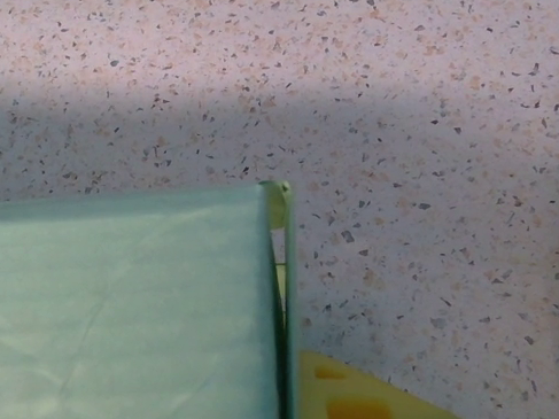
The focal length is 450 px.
1. What's the depth of the point at <224, 16> in this frame, in inches?
7.4 in
2. is the point at <408, 307> more distant from the lens than the point at <16, 57>
no
3. Please identify which of the point at <504, 175> and the point at <339, 412> is nearest the camera.
the point at <339, 412>
4. Report the point-to-point distance between the point at <125, 119> and the point at <504, 175>. Measure in inches.
5.7 in
